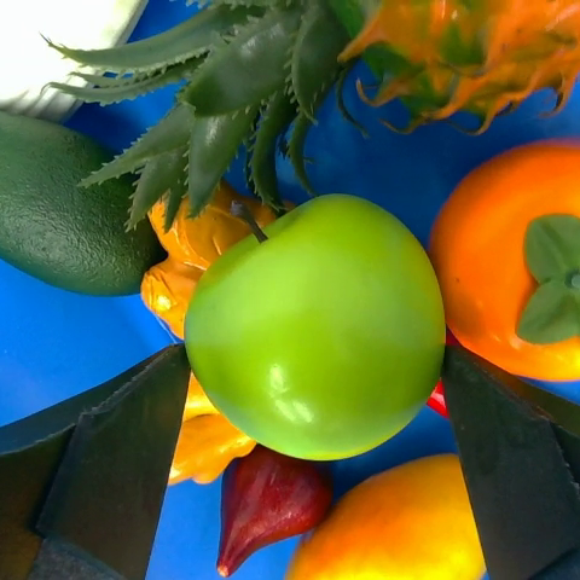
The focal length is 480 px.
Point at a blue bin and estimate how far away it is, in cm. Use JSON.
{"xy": [0, 364], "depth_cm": 17.0}
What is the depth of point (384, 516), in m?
0.199
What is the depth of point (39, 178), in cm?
16.1
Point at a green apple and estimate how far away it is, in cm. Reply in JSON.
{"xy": [314, 303], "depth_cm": 12.1}
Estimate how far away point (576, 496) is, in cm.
7.1
